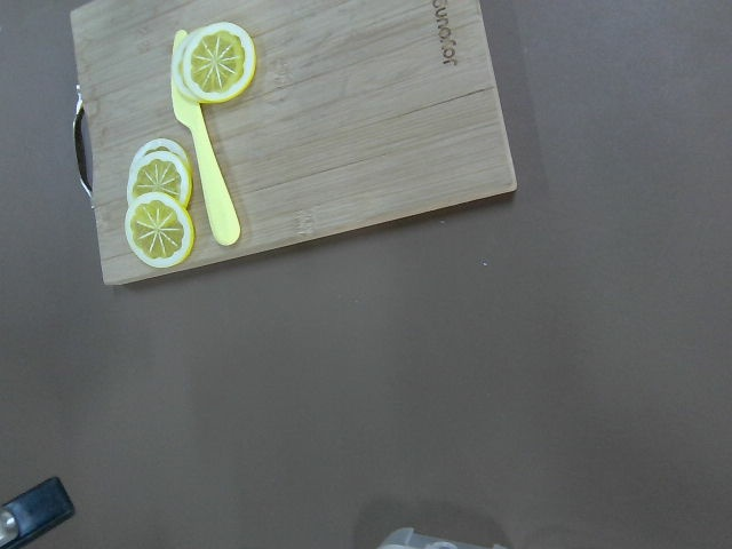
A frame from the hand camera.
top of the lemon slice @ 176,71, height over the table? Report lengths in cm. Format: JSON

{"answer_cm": 2.8}

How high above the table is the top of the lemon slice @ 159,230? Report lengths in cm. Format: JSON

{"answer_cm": 3.3}

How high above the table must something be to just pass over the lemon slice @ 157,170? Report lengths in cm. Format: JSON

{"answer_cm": 2.7}

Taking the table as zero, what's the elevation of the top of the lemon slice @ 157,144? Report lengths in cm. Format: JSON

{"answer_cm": 2.4}

